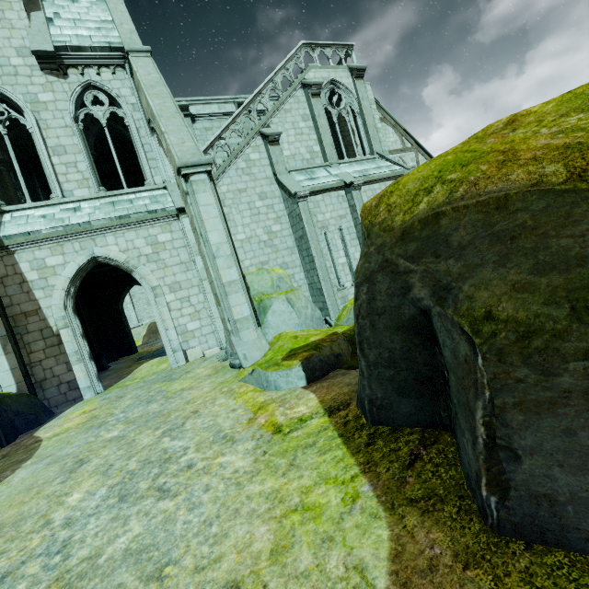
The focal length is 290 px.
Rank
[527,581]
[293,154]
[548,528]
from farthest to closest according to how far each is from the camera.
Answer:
[293,154]
[548,528]
[527,581]

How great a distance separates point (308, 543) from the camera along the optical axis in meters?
2.38

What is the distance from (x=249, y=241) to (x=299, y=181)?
3803mm

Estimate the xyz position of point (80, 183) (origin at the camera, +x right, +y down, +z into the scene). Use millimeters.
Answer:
(-8157, -4228, 11227)

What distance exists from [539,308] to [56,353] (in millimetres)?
12902

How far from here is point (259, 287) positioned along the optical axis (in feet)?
33.7

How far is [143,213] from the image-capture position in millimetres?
11109

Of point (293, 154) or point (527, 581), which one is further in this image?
point (293, 154)

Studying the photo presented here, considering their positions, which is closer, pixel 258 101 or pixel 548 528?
pixel 548 528

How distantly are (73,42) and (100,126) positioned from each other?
353 centimetres

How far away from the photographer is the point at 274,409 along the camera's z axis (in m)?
5.02

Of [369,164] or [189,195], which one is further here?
[369,164]

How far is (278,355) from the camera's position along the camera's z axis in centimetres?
649

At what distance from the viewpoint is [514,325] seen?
213cm

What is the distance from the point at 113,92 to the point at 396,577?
52.3 feet

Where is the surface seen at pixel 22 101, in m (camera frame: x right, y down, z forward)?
(-9.74, -6.90, 10.55)

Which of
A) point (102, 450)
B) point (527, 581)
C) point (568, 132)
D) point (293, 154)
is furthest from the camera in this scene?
point (293, 154)

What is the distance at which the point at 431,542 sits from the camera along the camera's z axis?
210cm

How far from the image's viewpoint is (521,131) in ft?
11.1

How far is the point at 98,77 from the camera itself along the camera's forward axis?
11.6 meters

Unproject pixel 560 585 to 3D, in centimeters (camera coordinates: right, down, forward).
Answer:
(150, 164, 166)

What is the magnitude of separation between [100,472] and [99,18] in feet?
55.4

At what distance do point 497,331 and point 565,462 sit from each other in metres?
0.86
